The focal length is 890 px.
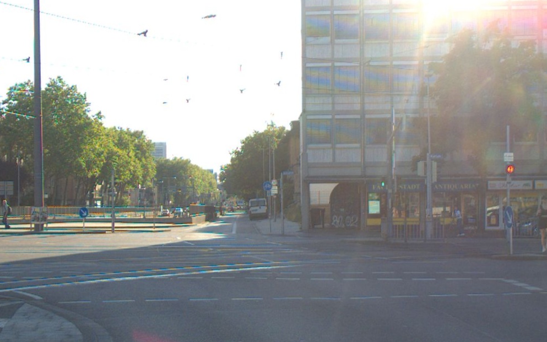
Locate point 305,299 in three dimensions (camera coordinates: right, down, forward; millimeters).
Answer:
(523, 2003, 14449)

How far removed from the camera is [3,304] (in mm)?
13548

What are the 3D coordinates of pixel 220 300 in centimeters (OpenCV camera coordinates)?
(-85, 200, 1428)

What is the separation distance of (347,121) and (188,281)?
125 ft

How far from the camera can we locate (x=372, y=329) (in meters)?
11.1

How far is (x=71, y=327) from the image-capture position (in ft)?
36.2

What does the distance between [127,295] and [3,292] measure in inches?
90.7

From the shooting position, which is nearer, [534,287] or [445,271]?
[534,287]

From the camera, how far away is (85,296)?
1488 cm

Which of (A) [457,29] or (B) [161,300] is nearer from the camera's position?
(B) [161,300]

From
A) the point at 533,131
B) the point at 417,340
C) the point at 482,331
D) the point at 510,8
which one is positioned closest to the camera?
the point at 417,340

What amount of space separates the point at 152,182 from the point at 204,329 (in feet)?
157

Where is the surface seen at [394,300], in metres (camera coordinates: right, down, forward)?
(1.96, 2.02, 14.51)

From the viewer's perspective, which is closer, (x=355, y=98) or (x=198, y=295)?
(x=198, y=295)

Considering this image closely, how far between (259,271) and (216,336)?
9790 millimetres

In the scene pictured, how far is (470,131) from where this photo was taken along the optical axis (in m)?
50.3

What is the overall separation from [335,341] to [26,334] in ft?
11.9

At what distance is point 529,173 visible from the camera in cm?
5288

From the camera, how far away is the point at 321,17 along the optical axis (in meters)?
55.5

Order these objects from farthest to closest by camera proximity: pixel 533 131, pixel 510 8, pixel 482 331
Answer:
pixel 533 131
pixel 510 8
pixel 482 331

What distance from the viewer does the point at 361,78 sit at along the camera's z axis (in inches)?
2178

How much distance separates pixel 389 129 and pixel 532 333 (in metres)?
39.8

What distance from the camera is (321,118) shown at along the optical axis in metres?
55.3
